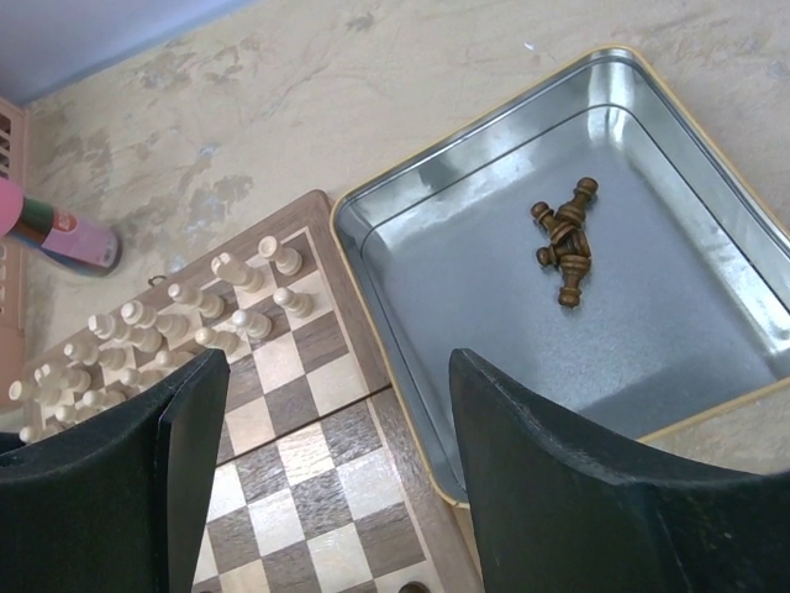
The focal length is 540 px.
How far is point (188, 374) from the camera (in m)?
0.118
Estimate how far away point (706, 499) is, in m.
0.045
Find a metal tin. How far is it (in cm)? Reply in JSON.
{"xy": [712, 314], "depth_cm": 26.5}
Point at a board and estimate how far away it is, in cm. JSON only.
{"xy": [309, 370], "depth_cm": 32.2}
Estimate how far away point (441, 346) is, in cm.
31.6
